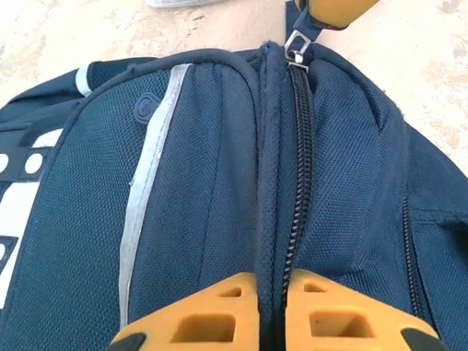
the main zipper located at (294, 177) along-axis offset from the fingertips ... 2 cm
